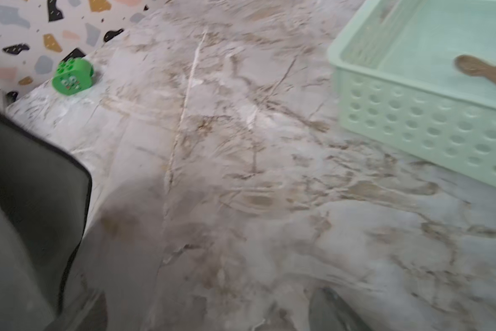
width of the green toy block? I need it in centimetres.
6.8cm

